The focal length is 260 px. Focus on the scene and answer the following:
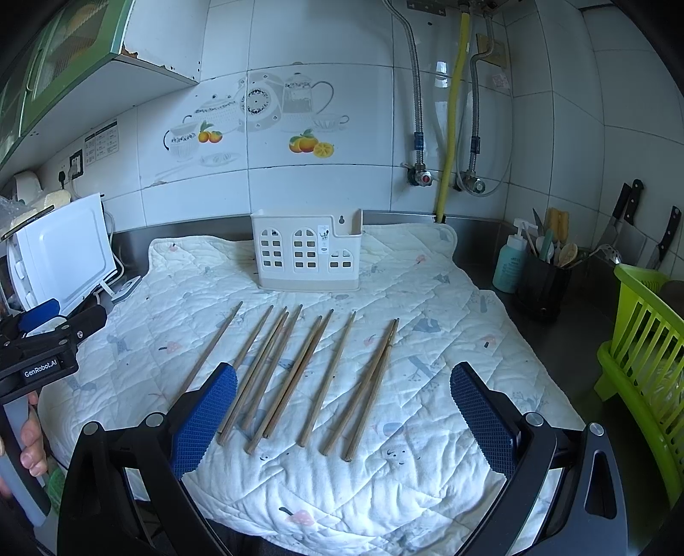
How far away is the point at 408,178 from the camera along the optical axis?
555 mm

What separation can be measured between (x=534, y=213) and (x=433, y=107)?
1.083 ft

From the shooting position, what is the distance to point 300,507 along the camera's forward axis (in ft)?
0.540

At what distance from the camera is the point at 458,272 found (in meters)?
0.554

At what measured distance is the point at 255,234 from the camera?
440 mm

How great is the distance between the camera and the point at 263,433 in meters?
0.225

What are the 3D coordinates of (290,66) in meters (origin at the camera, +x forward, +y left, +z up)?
(0.415, 0.111, 0.495)

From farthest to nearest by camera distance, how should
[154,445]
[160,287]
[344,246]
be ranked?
[160,287] → [344,246] → [154,445]

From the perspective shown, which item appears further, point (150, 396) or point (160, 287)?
point (160, 287)

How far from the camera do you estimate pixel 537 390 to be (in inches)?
9.94

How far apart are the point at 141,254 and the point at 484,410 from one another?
2.711ft

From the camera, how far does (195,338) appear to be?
1.147 ft

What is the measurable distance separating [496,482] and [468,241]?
562mm

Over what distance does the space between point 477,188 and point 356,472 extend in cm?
55.9

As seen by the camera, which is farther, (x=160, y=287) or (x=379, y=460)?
(x=160, y=287)

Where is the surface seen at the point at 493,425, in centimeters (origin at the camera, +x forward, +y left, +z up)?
(6.4, -4.8, -4.2)

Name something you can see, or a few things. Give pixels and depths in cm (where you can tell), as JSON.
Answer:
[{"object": "green dish rack", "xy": [641, 342]}, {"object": "white microwave", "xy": [60, 252]}, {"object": "quilted white cloth", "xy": [428, 342], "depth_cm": 35.0}, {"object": "cream utensil holder", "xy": [308, 252], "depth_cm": 44.5}, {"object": "teal bottle", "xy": [511, 264], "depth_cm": 46.6}]

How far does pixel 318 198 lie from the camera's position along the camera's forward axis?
57.5 cm
